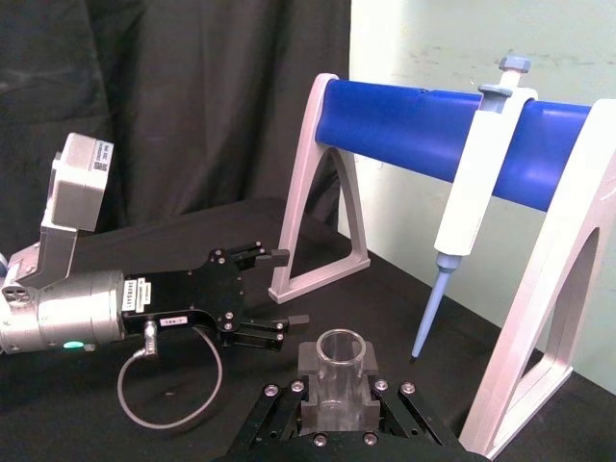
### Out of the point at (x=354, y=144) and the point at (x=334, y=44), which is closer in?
The point at (x=354, y=144), it seems.

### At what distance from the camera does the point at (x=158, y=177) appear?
I'd estimate 29.5in.

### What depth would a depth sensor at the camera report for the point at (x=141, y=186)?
29.6in or so.

